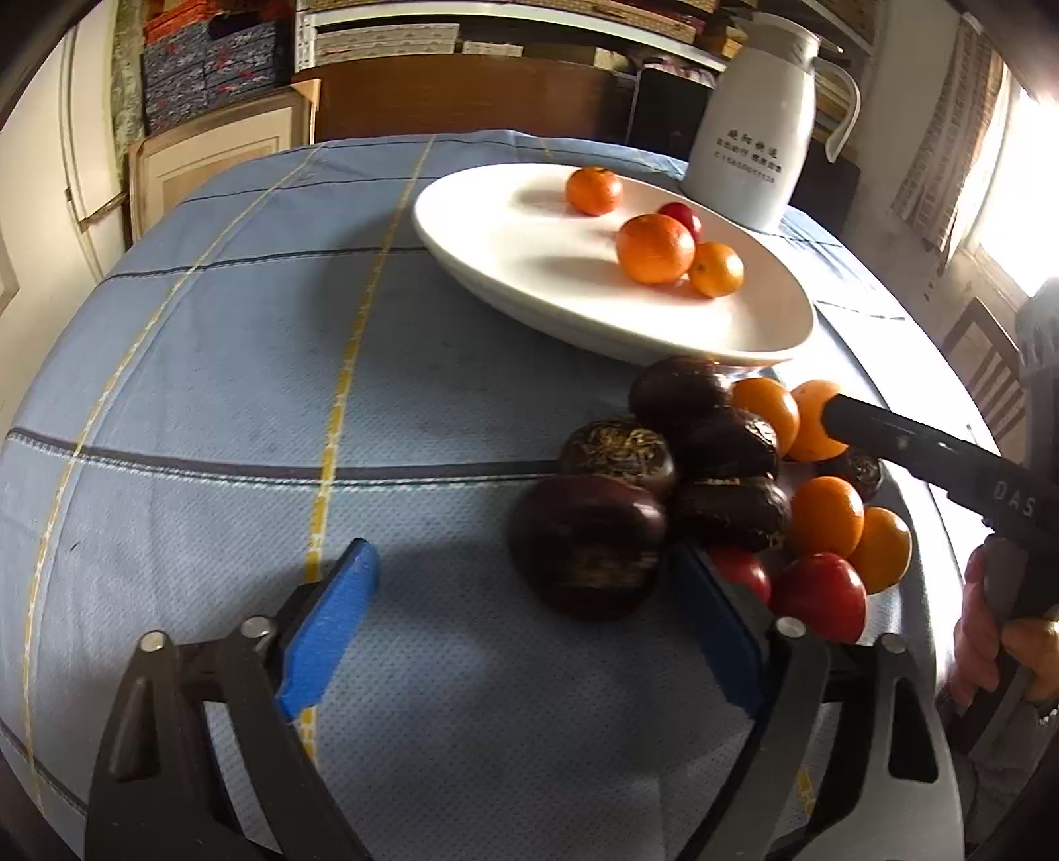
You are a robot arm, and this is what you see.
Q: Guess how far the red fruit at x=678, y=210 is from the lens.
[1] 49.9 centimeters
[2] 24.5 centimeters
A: [2]
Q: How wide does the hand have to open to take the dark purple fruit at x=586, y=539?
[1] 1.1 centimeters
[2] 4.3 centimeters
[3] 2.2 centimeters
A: [2]
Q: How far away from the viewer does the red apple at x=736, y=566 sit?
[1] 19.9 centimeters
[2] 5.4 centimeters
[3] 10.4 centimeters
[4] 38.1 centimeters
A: [3]
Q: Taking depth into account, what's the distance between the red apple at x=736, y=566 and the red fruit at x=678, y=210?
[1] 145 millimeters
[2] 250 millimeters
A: [2]
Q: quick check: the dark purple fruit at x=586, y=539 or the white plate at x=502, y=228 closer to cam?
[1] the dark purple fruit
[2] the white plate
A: [1]
